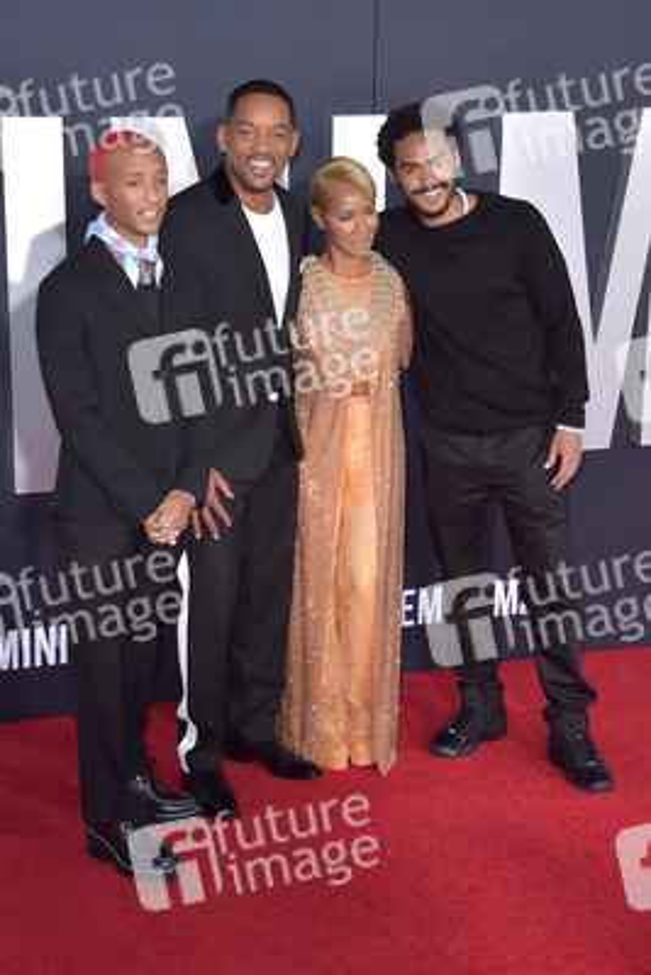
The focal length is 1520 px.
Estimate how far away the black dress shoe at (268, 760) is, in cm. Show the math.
Opposite edges: (227, 740), (321, 775)
Physical size across the line of sight ≈ 28.3 cm
Apparent size = √((321 − 227)² + (775 − 740)²) = 100 px
Depth = focal length × physical size / apparent size = 1520 × 28.3 / 100 = 430.2 cm
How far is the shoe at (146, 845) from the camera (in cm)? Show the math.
Opposite edges: (88, 850), (177, 858)
Physical size across the line of sight ≈ 21.9 cm
Apparent size = √((177 − 88)² + (858 − 850)²) = 89 px
Depth = focal length × physical size / apparent size = 1520 × 21.9 / 89 = 374.0 cm
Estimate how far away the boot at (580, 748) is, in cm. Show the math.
Opposite edges: (561, 715), (593, 793)
Physical size across the line of sight ≈ 23.9 cm
Apparent size = √((593 − 561)² + (793 − 715)²) = 84 px
Depth = focal length × physical size / apparent size = 1520 × 23.9 / 84 = 432.5 cm
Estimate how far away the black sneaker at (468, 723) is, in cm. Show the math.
Opposite edges: (435, 735), (505, 734)
Physical size across the line of sight ≈ 20.6 cm
Apparent size = √((505 − 435)² + (735 − 734)²) = 70 px
Depth = focal length × physical size / apparent size = 1520 × 20.6 / 70 = 447.3 cm
